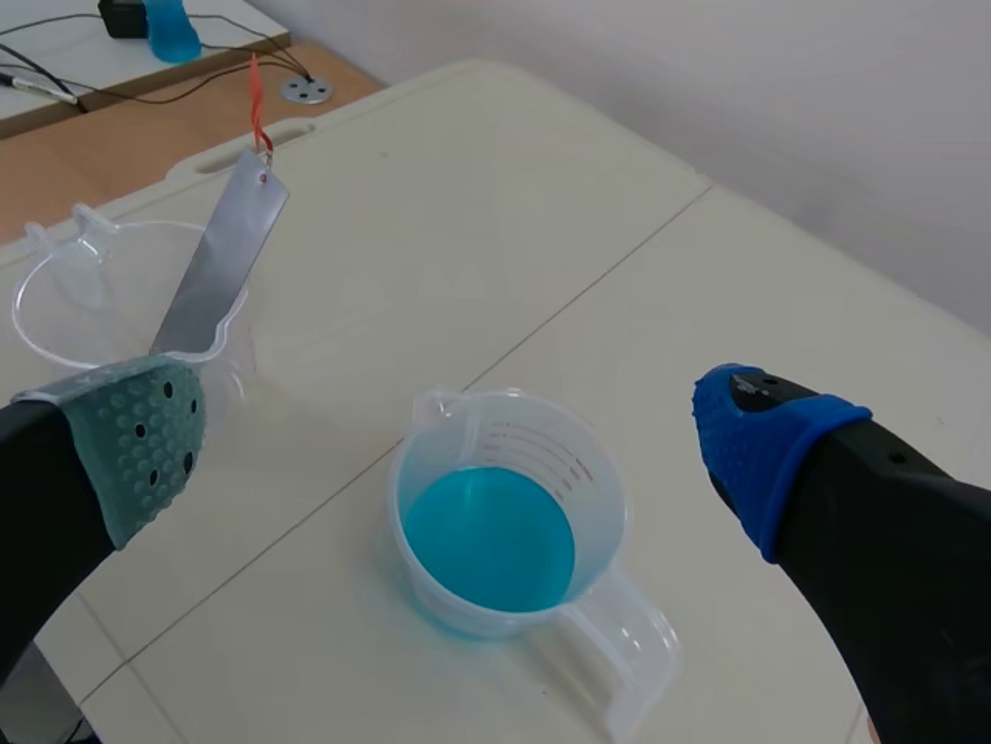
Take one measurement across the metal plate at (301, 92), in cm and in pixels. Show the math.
True span ≈ 7.3 cm
Edges: (280, 89), (331, 92)
Span in the image = √((331 − 280)² + (92 − 89)²) = 51 px
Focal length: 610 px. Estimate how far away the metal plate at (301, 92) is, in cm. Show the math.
Distance from the camera = focal length × true span ÷ span in the image = 610 × 7.3 ÷ 51 = 87.3 cm
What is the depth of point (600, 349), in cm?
38.2
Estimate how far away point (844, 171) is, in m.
0.57
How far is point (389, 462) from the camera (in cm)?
31.8
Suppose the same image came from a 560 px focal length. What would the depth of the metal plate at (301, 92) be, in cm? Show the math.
Distance from the camera = focal length × true span ÷ span in the image = 560 × 7.3 ÷ 51 = 80.2 cm
